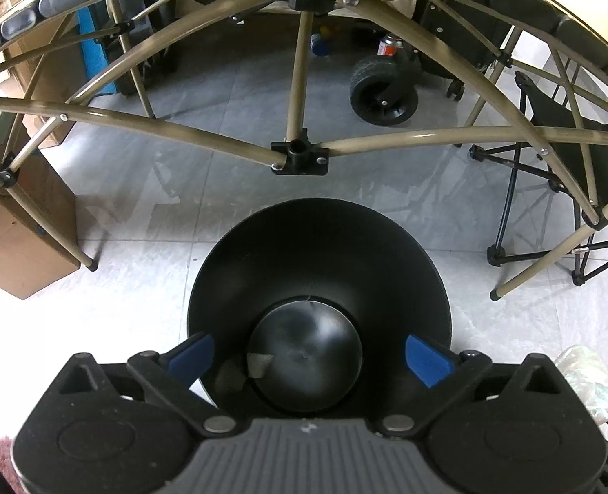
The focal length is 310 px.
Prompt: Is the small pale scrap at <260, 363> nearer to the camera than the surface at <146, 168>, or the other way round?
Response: The small pale scrap at <260, 363> is the nearer one.

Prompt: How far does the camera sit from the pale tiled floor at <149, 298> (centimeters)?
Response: The depth is 51.0 cm.

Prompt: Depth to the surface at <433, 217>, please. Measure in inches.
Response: Roughly 24.4 in from the viewpoint.

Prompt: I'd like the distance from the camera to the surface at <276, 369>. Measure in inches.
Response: The surface at <276, 369> sits about 18.1 in away.

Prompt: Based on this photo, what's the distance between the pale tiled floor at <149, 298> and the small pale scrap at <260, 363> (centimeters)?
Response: That's roughly 24.2 cm.

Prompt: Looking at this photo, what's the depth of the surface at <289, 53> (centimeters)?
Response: Around 89.0 cm.

